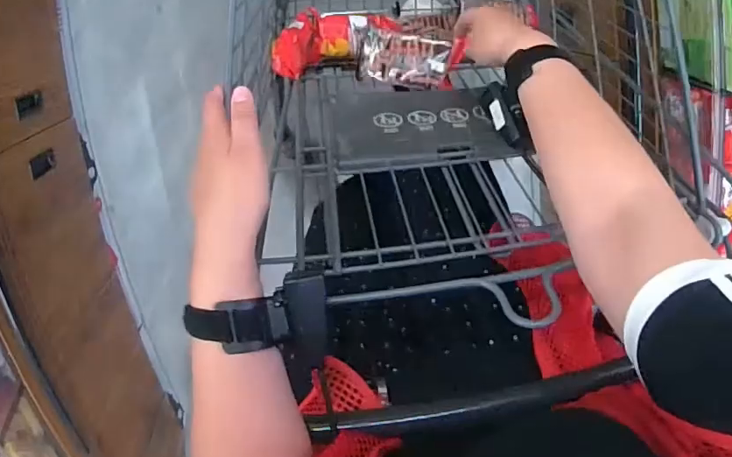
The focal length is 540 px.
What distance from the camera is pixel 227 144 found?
38.1cm

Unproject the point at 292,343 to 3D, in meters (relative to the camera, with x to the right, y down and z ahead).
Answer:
(-0.053, 0.085, 0.385)

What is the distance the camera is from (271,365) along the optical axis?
37.0 cm

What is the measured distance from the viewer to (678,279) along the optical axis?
0.871 ft

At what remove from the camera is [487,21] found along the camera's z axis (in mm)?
504

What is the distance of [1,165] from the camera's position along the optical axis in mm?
847

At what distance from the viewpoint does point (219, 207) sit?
36.4 centimetres

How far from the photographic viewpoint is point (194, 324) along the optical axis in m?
0.36

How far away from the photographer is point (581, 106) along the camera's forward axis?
1.258 feet

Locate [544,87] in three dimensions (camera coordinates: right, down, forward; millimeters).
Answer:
(149, -115, 420)

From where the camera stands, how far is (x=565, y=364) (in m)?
0.48
